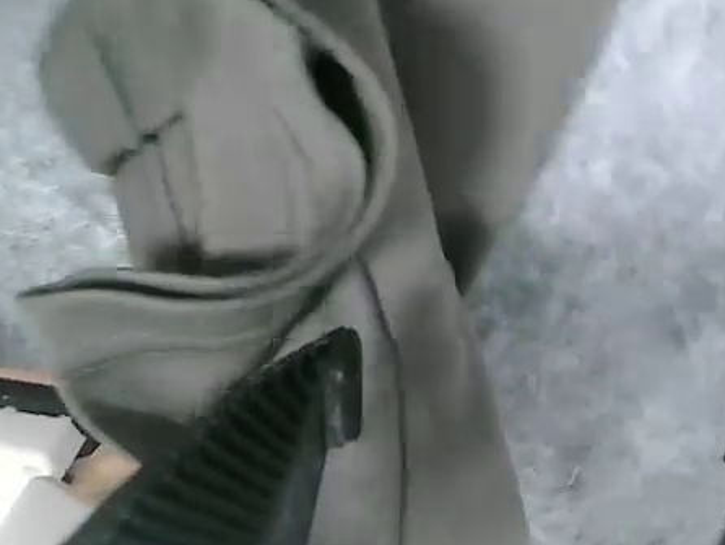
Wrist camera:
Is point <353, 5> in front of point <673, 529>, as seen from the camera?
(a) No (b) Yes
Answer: b
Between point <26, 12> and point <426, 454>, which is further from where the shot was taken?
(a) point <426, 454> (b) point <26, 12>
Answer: a
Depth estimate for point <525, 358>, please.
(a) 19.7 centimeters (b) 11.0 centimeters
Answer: a
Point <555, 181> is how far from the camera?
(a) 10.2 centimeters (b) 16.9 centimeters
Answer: b
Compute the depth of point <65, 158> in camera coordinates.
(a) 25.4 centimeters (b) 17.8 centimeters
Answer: b
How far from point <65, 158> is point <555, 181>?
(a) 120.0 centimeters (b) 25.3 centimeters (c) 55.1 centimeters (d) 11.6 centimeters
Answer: d
